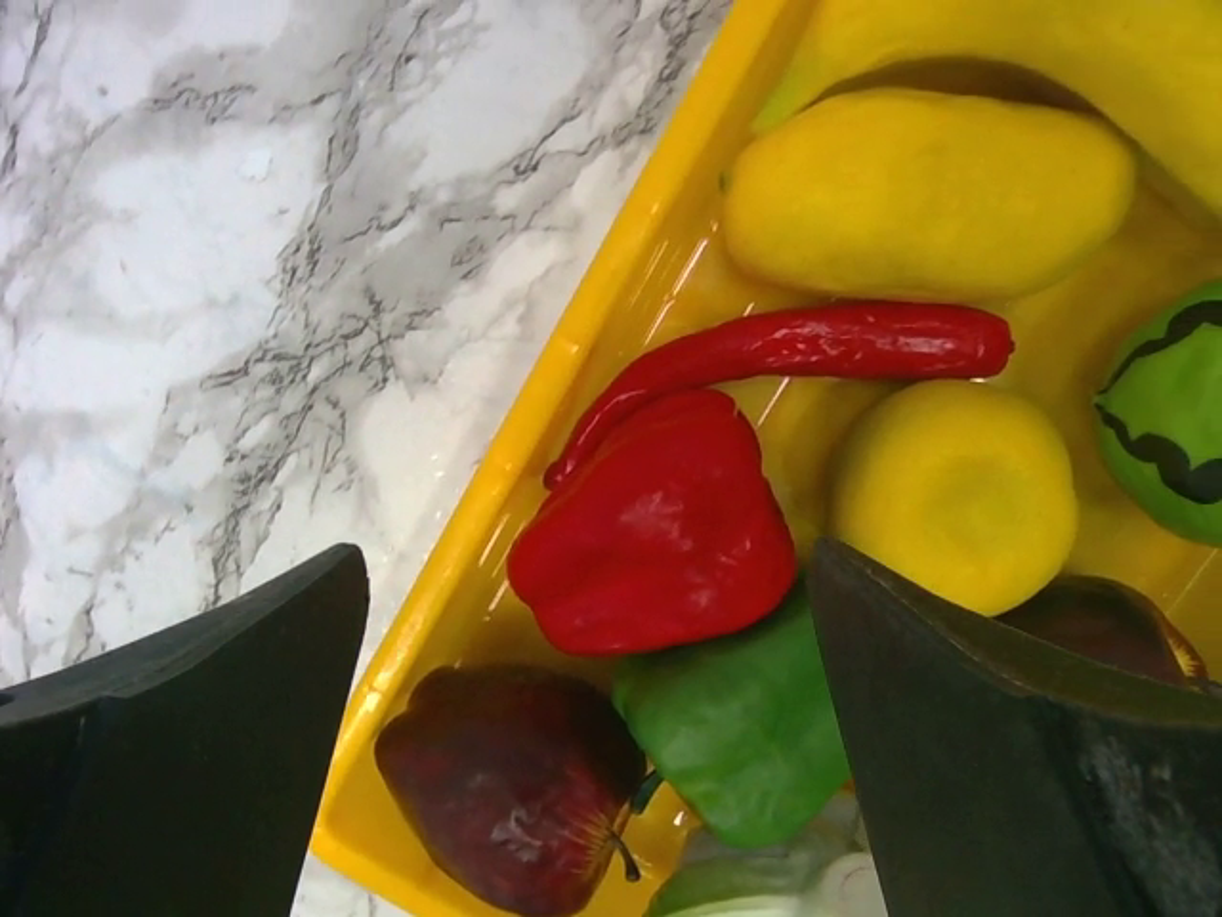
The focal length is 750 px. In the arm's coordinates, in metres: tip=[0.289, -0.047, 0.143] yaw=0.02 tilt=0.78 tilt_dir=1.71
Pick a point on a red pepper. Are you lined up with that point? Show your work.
Red pepper: at (659, 549)
Spot straight below the gripper: (621, 509)
Offset right in the image ≈ 0.011 m
Offset up in the image ≈ -0.012 m
Image right, in the arm's axes = (cos(yaw), sin(yaw)) = (cos(0.02), sin(0.02)) = (1.000, 0.020)
Image up, in the arm's axes = (-sin(yaw), cos(yaw)) = (-0.020, 1.000)
Move = offset right × image right + offset up × image up = 0.011 × (1.000, 0.020) + (-0.012) × (-0.020, 1.000) = (0.011, -0.012) m
Goal = tip + move = (0.289, -0.047) + (0.011, -0.012) = (0.300, -0.059) m
Length of the move = √(0.011² + (-0.012)²) = 0.016 m
Lined up (within 0.02 m)? 0.016 < 0.02, so yes
